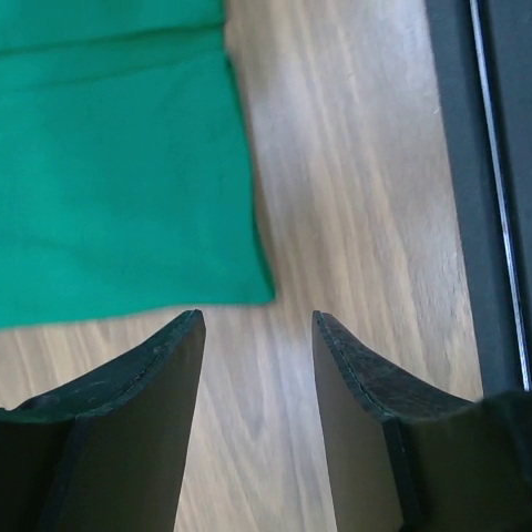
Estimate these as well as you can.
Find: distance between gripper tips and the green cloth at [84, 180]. ~4.9 in
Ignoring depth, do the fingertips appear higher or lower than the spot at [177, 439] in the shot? higher
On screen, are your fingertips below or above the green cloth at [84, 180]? below
